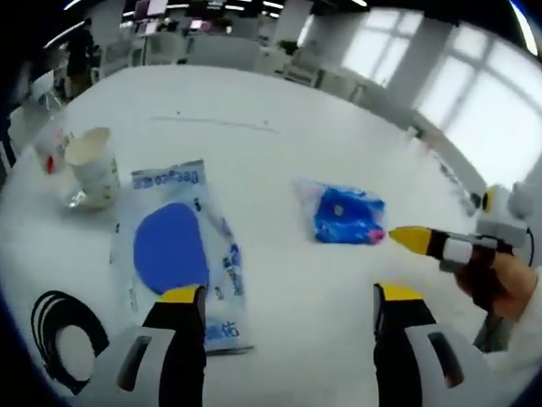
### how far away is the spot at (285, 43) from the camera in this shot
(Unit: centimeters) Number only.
243.0

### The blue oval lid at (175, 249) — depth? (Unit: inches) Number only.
6.6

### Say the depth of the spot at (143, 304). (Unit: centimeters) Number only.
13.2

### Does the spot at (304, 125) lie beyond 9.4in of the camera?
yes

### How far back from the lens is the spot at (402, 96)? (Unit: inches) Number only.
75.1

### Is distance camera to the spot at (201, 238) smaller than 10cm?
no

